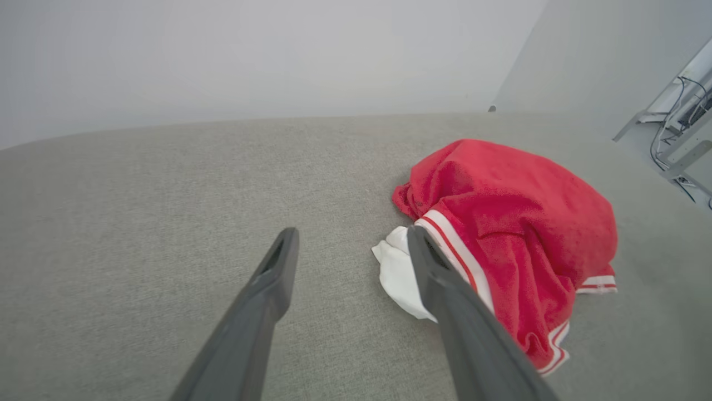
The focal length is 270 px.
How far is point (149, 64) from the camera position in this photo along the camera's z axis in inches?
16.12

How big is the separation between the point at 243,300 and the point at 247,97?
505mm

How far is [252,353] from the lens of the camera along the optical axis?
6.2 cm

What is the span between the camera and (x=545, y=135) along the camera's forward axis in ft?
1.480

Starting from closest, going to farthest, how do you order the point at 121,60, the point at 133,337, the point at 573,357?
the point at 133,337, the point at 573,357, the point at 121,60

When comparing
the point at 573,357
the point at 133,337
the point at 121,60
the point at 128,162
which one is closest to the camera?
the point at 133,337

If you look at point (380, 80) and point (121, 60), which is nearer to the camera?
point (121, 60)

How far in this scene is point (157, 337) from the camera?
184 millimetres

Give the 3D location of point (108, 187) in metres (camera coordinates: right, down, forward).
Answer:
(-0.250, -0.005, 0.271)

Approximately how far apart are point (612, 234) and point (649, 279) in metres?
0.144

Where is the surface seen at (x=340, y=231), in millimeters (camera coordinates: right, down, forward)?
(-13, 37, 262)

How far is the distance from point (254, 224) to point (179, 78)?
0.342m

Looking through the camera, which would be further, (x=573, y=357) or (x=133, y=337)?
(x=573, y=357)

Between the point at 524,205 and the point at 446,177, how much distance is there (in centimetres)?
6.8

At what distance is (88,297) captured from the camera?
0.644 feet

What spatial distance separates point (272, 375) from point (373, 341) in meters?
0.074

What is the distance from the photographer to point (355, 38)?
0.504 metres

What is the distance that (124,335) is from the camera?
18.3 cm

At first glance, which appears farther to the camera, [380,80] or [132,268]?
[380,80]

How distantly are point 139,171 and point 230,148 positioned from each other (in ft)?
0.317

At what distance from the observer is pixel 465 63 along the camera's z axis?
0.641m

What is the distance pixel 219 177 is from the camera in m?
0.293

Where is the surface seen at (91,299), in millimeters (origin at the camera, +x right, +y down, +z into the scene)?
(-196, 80, 195)
